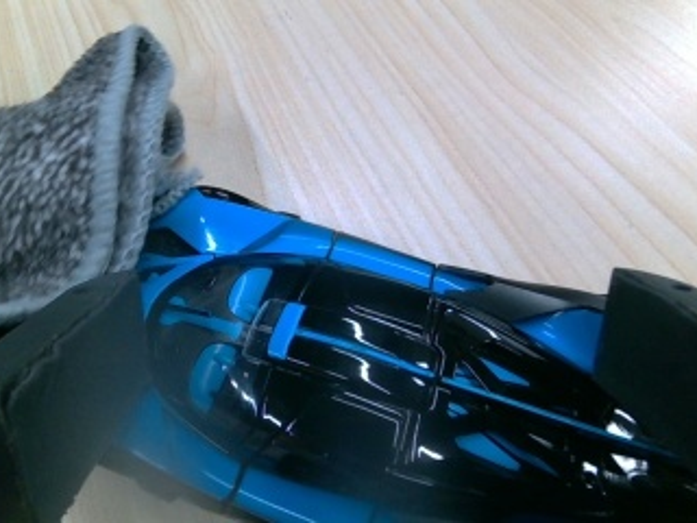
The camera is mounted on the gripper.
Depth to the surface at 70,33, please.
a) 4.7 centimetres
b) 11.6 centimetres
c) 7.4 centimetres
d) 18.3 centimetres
d
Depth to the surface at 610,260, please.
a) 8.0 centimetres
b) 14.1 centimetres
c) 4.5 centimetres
b
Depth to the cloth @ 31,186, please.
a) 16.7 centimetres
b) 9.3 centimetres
b
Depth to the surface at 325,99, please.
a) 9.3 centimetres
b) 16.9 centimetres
b
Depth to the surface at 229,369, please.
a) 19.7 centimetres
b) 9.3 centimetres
b
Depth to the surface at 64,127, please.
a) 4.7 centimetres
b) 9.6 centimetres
b
